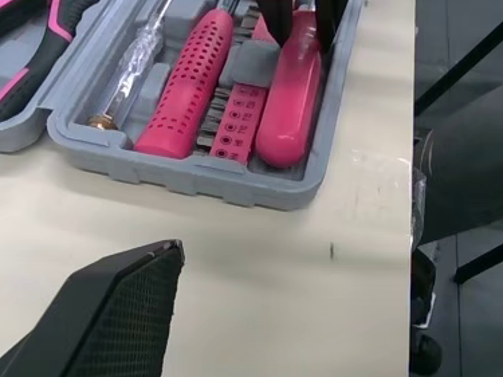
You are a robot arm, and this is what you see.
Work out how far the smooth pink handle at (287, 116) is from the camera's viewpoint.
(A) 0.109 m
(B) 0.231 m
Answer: B
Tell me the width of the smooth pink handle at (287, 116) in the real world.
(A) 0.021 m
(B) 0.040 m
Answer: A
